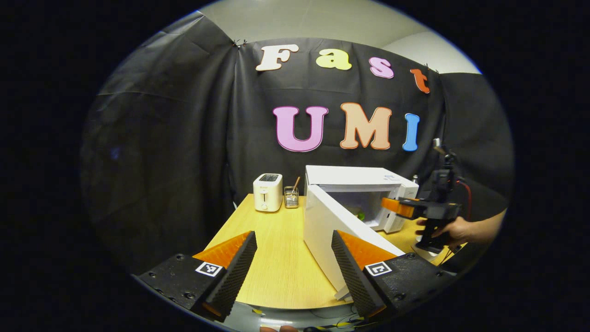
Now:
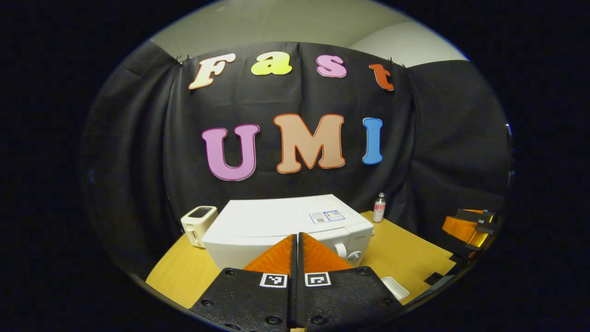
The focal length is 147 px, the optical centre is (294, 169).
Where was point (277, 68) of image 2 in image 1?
[339, 64]
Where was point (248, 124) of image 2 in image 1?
[318, 106]
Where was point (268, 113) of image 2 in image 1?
[334, 99]
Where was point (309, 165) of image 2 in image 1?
[364, 144]
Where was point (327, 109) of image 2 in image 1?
[379, 103]
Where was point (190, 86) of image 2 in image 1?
[257, 68]
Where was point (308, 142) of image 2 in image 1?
[365, 126]
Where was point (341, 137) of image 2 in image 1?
[388, 126]
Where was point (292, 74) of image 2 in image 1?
[352, 71]
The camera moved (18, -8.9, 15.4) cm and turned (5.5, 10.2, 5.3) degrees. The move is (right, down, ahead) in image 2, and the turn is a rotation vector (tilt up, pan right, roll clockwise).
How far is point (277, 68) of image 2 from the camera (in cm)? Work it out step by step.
Match in image 1: (339, 64)
Lens distortion: too large to triangulate
Depth by eye ≈ 63.1 cm
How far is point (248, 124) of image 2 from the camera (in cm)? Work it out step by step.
Match in image 1: (318, 106)
Lens distortion: too large to triangulate
Depth by eye ≈ 65.0 cm
